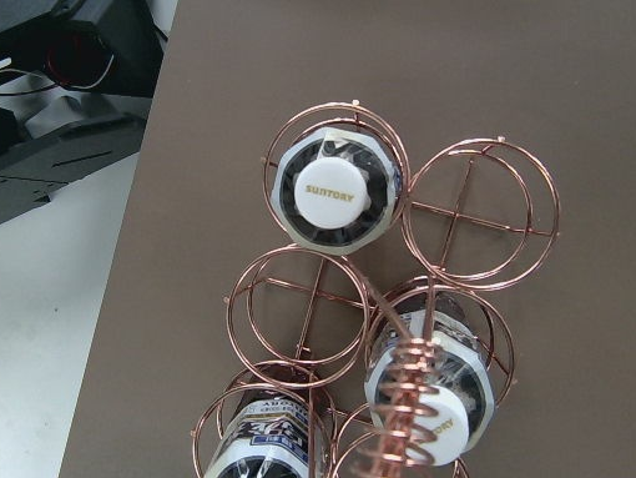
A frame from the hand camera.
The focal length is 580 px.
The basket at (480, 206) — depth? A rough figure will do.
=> 45cm
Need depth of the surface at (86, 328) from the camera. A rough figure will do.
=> 59cm
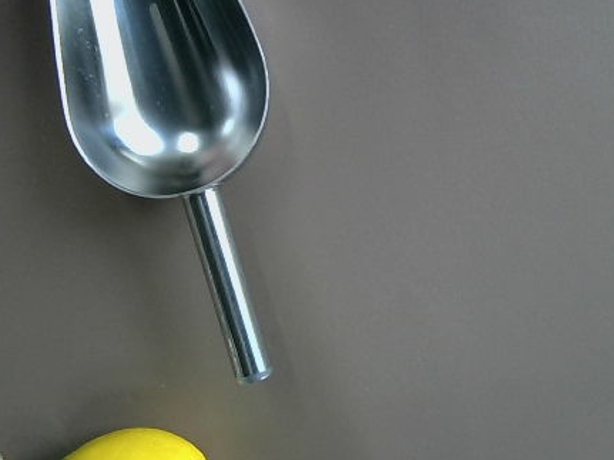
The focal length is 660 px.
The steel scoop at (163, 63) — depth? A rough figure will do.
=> 32cm
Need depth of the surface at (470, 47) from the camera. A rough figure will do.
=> 33cm
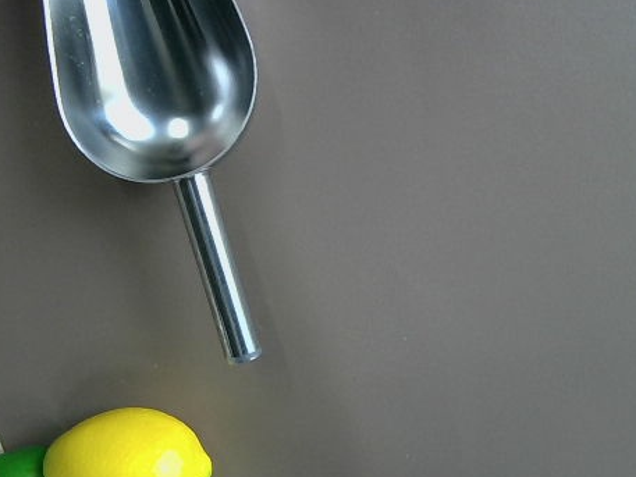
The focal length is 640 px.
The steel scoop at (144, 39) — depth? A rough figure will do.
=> 31cm
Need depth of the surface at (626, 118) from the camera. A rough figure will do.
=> 33cm
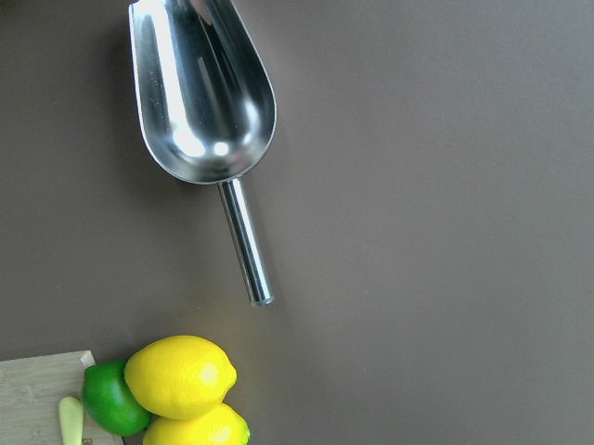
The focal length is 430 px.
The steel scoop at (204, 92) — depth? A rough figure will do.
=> 32cm
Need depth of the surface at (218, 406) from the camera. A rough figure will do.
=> 38cm
